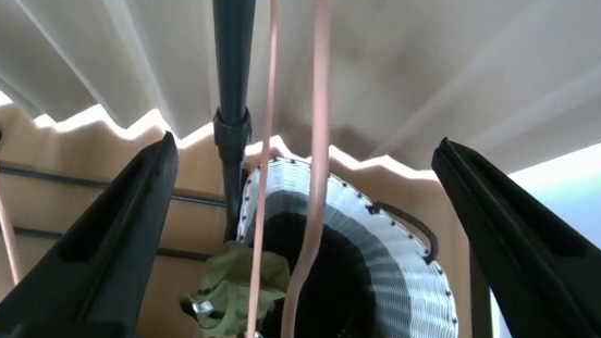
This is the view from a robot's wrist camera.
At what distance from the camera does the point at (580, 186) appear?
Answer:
~825 millimetres.
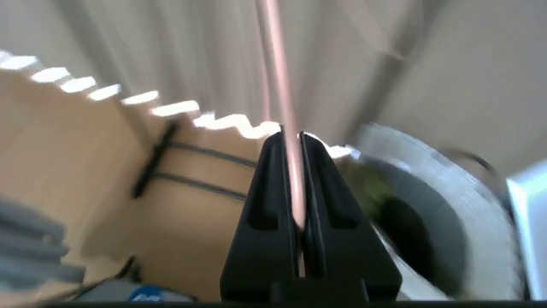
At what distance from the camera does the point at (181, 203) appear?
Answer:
~1093 millimetres.
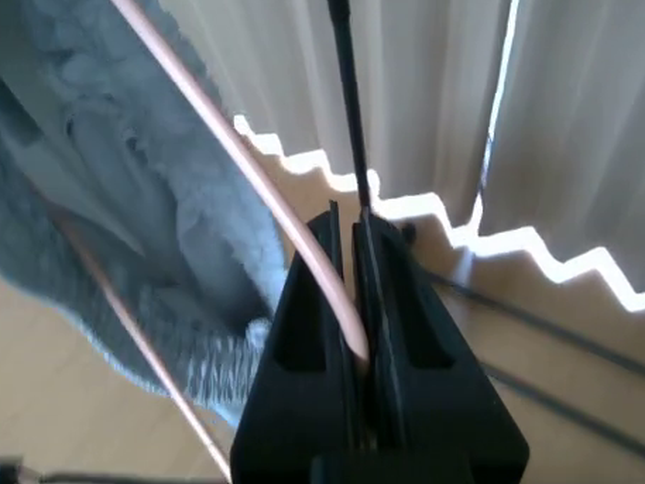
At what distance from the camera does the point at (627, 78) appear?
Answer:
~671 millimetres.
